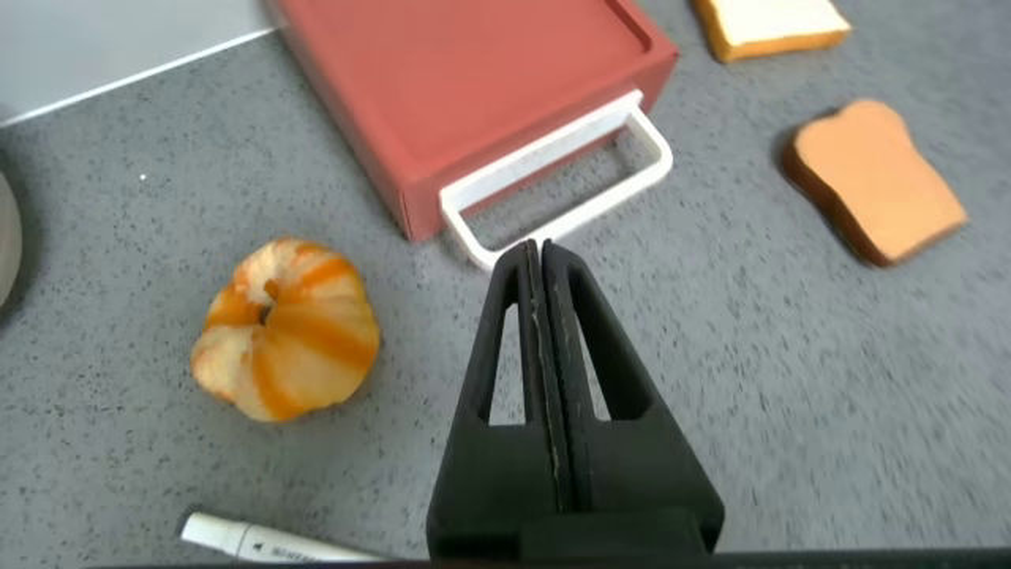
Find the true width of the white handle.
around 5.8 cm
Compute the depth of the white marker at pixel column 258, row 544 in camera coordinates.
around 26.3 cm
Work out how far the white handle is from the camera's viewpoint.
around 32.9 cm
